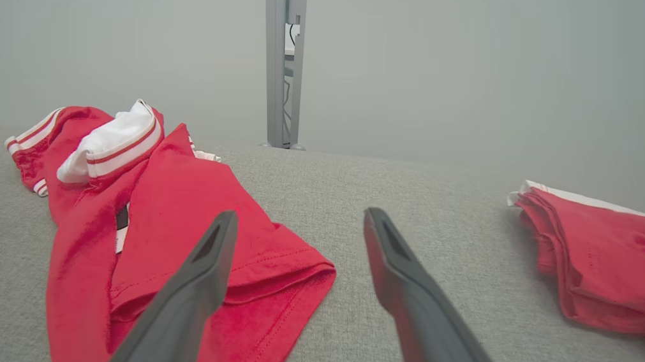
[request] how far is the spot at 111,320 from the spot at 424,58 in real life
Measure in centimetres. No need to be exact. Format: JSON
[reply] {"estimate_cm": 62}
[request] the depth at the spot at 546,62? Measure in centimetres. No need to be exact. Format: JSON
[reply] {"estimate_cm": 59}
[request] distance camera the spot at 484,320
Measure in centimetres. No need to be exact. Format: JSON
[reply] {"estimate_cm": 21}
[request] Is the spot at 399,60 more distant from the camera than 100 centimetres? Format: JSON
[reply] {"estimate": false}
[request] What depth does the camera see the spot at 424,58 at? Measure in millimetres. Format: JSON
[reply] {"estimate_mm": 602}
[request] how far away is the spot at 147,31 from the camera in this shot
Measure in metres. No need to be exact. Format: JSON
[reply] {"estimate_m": 0.59}
